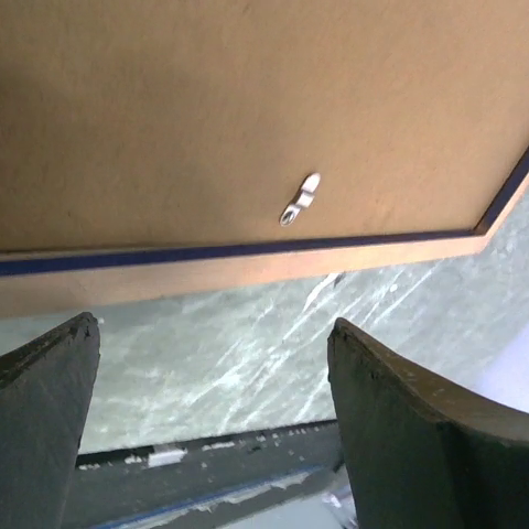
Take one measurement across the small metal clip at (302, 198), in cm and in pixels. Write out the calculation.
True size ≈ 2.4 cm
Edges: (285, 225), (319, 174)
Size in pixels = √((319 - 285)² + (225 - 174)²) = 61 px
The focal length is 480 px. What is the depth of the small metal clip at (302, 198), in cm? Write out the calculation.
Distance = focal length · true size / size in pixels = 480 · 2.4 / 61 = 18.9 cm
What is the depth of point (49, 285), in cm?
14.0
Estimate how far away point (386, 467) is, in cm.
9.2
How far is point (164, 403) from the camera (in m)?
0.245
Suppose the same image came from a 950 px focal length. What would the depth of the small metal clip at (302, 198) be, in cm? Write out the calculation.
Distance = focal length · true size / size in pixels = 950 · 2.4 / 61 = 37.4 cm
